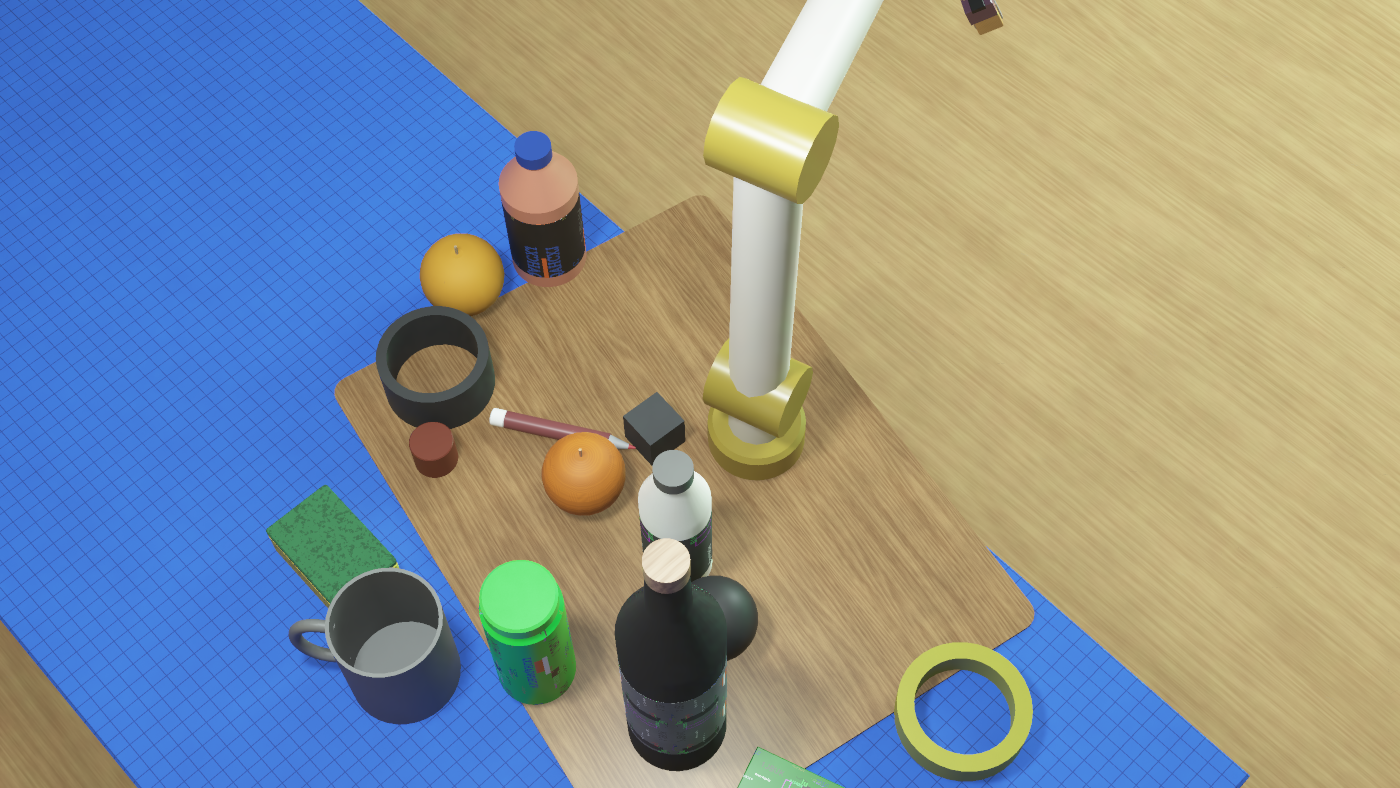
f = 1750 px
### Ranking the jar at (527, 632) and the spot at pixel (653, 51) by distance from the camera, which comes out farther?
spot at pixel (653, 51)

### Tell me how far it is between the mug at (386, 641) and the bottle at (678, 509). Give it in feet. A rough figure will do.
1

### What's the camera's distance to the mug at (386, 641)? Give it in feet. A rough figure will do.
5

